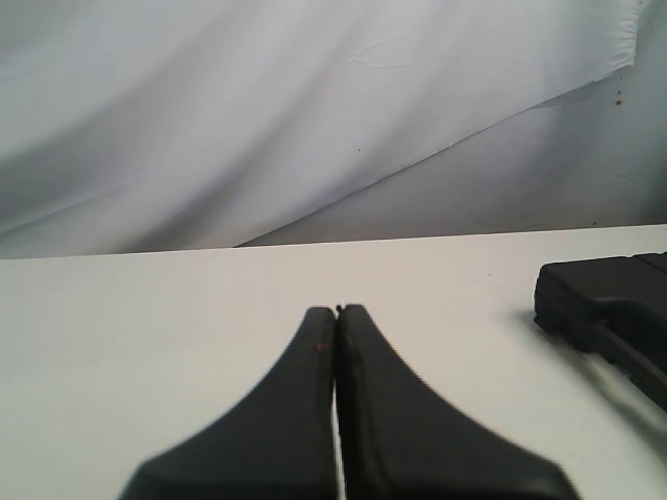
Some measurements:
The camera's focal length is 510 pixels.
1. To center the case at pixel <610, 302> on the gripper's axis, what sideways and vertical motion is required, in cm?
It's 24.7 centimetres right and 15.4 centimetres down.
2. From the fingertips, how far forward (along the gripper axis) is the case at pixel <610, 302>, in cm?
The case at pixel <610, 302>: 30.9 centimetres.
